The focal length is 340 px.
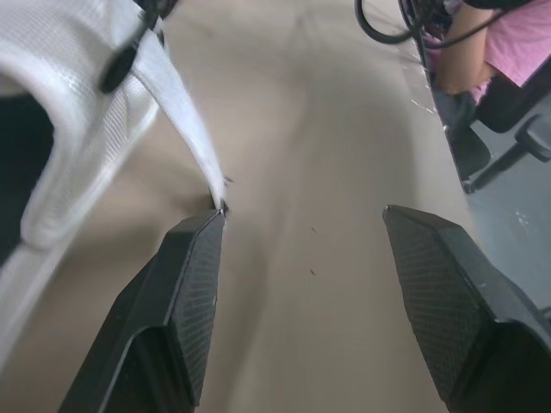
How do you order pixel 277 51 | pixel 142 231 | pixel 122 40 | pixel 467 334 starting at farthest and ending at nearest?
pixel 277 51, pixel 142 231, pixel 122 40, pixel 467 334

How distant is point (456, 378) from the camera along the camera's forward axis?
65 mm

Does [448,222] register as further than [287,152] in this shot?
No

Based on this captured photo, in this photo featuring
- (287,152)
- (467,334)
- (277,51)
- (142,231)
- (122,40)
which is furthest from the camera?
(277,51)

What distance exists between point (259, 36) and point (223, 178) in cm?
16.0

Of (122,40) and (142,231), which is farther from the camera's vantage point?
(142,231)

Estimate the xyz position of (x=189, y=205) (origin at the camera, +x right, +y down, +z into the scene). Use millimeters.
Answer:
(-33, 0, 131)

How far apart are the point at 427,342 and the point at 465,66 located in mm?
1022

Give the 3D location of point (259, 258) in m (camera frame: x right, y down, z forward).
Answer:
(-0.006, 0.020, 0.129)

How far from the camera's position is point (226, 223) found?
132 mm

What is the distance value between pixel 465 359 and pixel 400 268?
0.114ft

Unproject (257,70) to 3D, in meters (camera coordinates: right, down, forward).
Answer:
(-0.012, -0.089, 0.223)

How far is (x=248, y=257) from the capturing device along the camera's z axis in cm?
12.7

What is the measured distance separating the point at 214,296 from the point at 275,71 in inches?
7.26

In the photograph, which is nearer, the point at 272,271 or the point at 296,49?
the point at 272,271

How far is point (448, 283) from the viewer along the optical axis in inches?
2.66

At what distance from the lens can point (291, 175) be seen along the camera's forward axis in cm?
16.6

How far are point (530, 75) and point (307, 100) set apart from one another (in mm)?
1013

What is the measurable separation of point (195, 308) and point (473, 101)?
1104 millimetres

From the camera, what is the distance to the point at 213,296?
0.274ft

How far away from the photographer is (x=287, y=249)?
136 mm

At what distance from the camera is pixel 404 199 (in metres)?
0.193

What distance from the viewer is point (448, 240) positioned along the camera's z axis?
0.072 m
